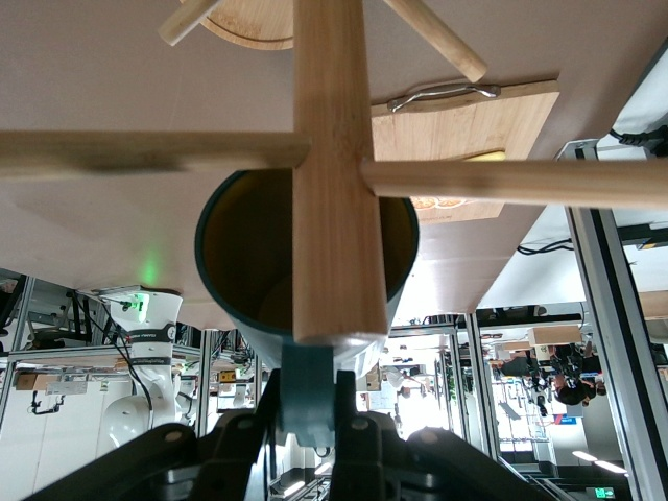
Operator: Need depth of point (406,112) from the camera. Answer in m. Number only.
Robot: 0.441
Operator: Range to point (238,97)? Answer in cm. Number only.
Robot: 42.9
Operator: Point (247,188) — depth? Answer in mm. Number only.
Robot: 158
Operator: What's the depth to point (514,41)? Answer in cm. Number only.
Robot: 37.4
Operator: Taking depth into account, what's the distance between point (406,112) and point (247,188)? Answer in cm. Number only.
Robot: 33.0
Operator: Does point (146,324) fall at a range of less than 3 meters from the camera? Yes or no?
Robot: Yes
